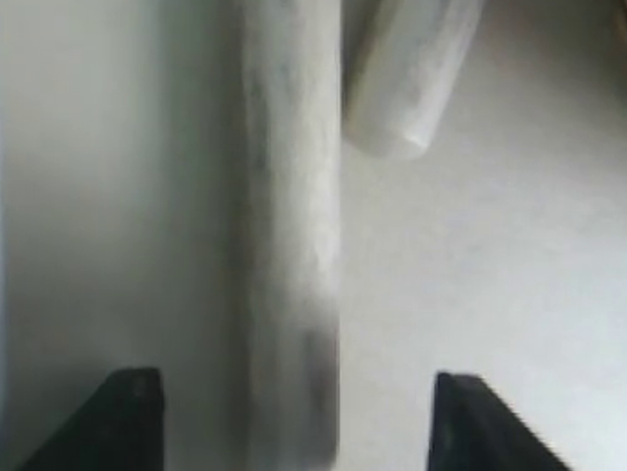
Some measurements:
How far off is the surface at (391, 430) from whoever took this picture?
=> It's 145 millimeters away.
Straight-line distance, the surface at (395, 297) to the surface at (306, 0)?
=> roughly 48 millimeters
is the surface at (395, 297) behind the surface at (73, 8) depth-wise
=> yes
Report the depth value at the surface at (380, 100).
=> Close to 125 millimeters.
